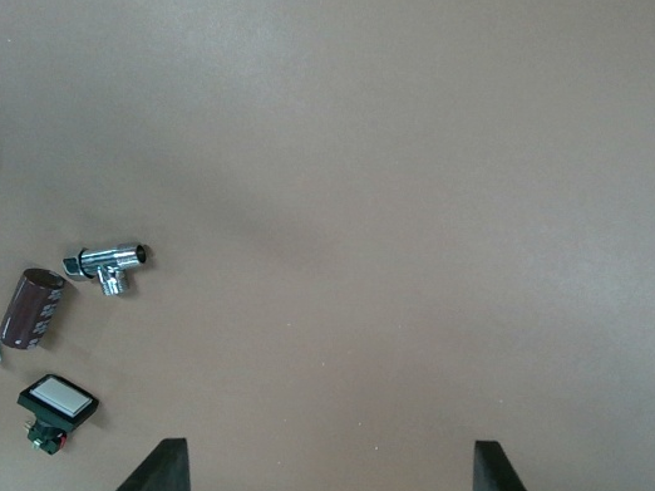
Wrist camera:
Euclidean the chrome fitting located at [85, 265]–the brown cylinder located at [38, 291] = 0.045 m.
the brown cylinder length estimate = 0.066 m.
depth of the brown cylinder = 0.374 m.
